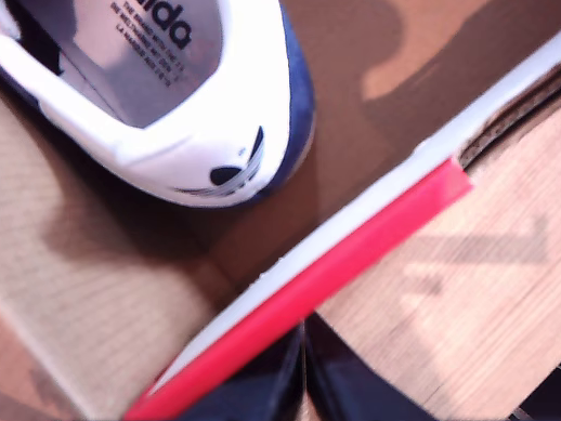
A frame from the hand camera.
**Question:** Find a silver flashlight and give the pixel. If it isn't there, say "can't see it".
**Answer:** can't see it

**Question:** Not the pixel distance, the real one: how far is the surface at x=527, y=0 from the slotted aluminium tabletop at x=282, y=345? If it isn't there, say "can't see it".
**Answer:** can't see it

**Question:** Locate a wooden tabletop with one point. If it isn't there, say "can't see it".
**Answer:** x=517, y=299

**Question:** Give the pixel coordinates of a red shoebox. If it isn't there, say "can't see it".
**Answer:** x=365, y=250

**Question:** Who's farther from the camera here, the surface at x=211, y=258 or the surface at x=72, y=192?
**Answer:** the surface at x=211, y=258

